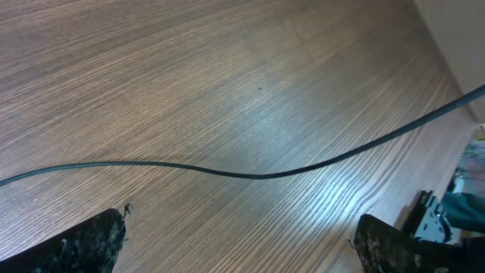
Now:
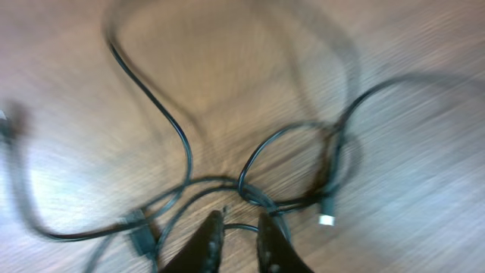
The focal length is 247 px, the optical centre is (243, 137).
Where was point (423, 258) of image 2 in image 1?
[291, 191]
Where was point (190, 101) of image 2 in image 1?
[155, 117]
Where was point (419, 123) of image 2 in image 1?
[275, 121]
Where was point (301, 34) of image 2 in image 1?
[209, 81]
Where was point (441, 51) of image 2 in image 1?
[279, 86]
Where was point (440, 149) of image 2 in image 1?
[288, 133]
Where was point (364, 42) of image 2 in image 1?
[241, 84]
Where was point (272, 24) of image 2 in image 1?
[194, 77]
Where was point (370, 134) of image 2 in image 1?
[252, 129]
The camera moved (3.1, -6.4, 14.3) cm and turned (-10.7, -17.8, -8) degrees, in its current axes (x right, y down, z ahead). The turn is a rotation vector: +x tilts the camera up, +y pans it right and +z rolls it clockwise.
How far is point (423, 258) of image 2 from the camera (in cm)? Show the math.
Same point in image 1: (291, 191)
Lens distortion: small
Corrected for the turn = (291, 191) rotated by (10.7, 17.8, 8) degrees = (370, 160)
Parallax in y = 160 - 258 = -98 px
Pixels from centre = 160 - 137 = 23 px
Depth = (focal length * move down - pixels from centre * move ahead) / parallax = (247 * (-6.4) - 23 * 14.3) / (-98) = (-1580.8 - 328.9) / (-98) = -1909.7 / (-98) = 19.5 cm
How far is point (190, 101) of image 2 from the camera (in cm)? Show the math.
Same point in image 1: (155, 117)
Lens distortion: small
Corrected for the turn = (155, 117) rotated by (10.7, 17.8, 8) degrees = (240, 65)
Parallax in x = 240 - 190 = 50 px
Pixels from centre = 240 - 243 = -3 px
Depth = (focal length * move right - pixels from centre * move ahead) / parallax = (247 * 3.1 - (-3) * 14.3) / 50 = (765.7 - (-42.9)) / 50 = 808.6 / 50 = 16.2 cm
